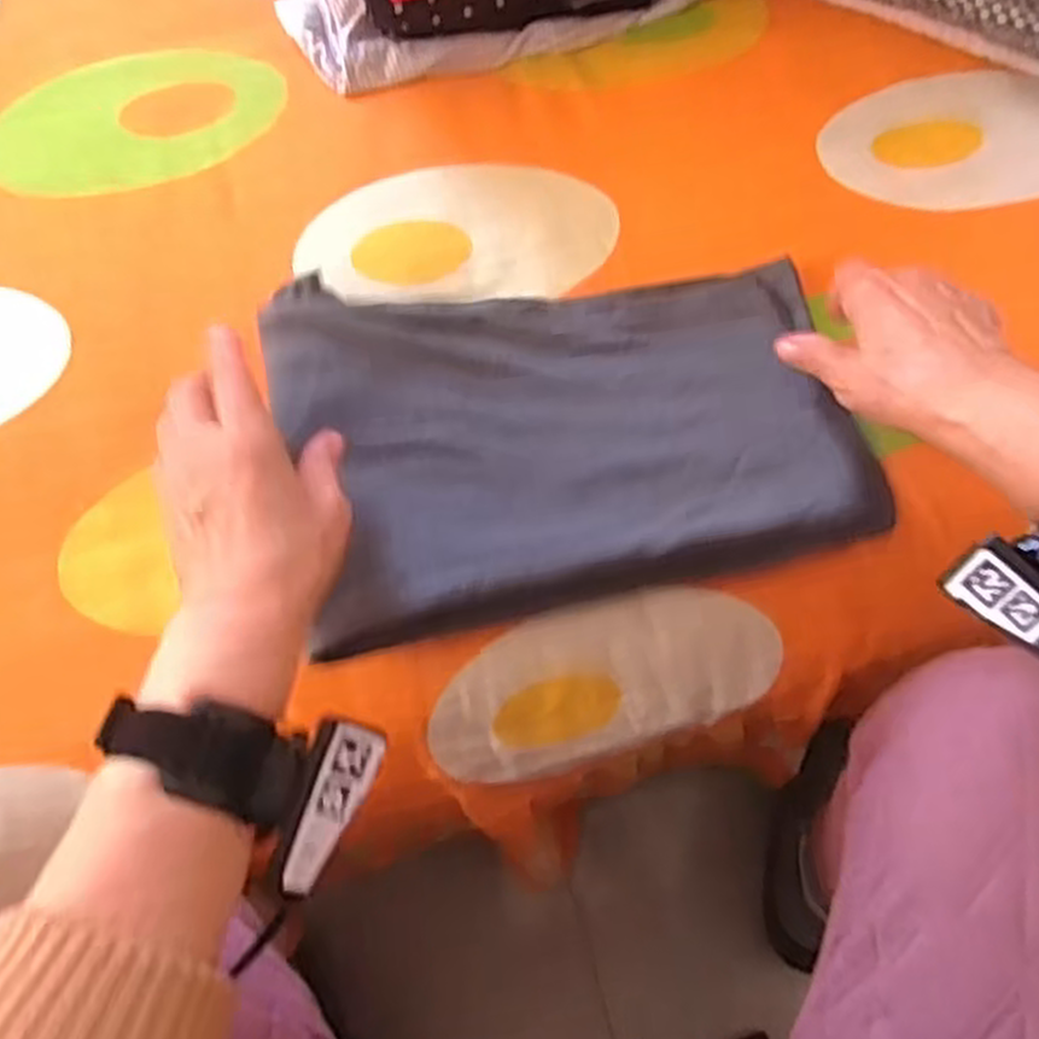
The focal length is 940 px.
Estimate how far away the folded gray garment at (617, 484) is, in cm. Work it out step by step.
Edge pixels: (319, 612), (894, 516)
Actual size ≈ 31.3 cm
Size in the image = √((894 − 319)² + (612 − 516)²) = 583 px
Depth = focal length × actual size ÷ size in the image = 940 × 31.3 ÷ 583 = 50.5 cm
